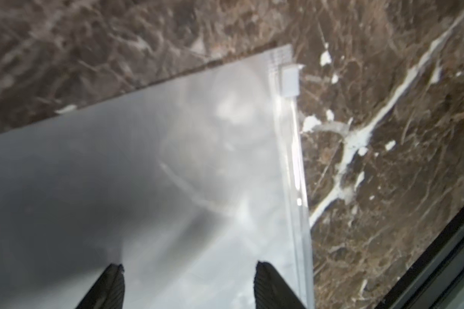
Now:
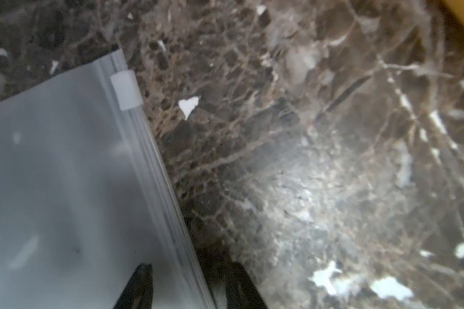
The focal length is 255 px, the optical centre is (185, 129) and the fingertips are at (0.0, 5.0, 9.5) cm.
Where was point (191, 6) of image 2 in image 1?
out of view
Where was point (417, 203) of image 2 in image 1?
[290, 19]
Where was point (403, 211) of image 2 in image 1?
[280, 28]
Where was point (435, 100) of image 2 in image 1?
out of view
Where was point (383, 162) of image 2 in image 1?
out of view
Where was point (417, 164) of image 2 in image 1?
out of view
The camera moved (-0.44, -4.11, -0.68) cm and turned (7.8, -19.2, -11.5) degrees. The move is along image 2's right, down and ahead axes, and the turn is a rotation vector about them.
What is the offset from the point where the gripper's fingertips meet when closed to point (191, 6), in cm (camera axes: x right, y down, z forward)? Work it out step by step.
Match in image 1: out of view, so can't triangulate
Estimated depth ≈ 8.8 cm
Right of the camera ≈ 0.2 cm
Down from the camera ≈ -4.0 cm
Offset = (right, down, depth) - fingertips = (0.2, -4.0, 8.8) - (0.0, 5.0, 9.5) = (0.2, -9.0, -0.7) cm
If I closed now, would that point be between the fingertips? no
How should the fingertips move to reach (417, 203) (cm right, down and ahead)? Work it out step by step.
Match in image 1: (290, 19)
Lens distortion: small, but non-square pixels can throw off triangulation
Estimated depth ≈ 9.2 cm
Right of the camera ≈ 8.4 cm
Down from the camera ≈ 2.5 cm
Offset = (right, down, depth) - fingertips = (8.4, 2.5, 9.2) - (0.0, 5.0, 9.5) = (8.4, -2.5, -0.3) cm
If I closed now, would that point be between the fingertips? no
